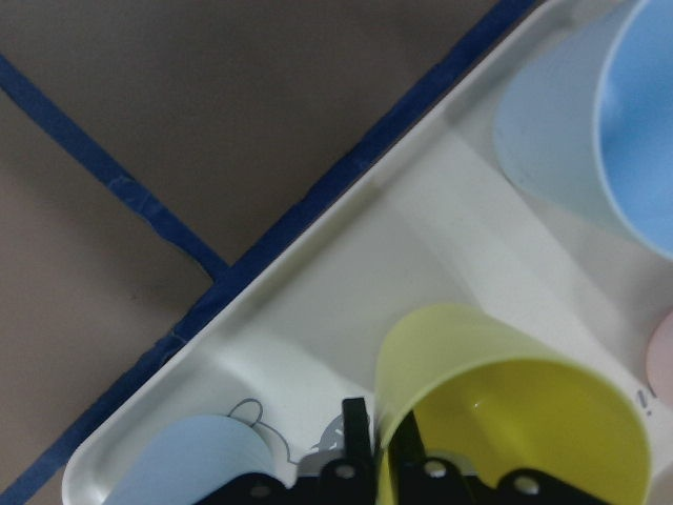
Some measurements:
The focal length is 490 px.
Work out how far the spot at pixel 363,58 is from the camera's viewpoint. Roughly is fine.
7 in
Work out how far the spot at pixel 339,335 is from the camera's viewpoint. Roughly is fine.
8 in
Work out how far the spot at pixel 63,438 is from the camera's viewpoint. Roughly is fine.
8 in
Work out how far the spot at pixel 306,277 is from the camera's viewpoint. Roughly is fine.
8 in
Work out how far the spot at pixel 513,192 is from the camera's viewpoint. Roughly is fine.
8 in
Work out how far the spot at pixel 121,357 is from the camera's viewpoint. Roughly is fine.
8 in
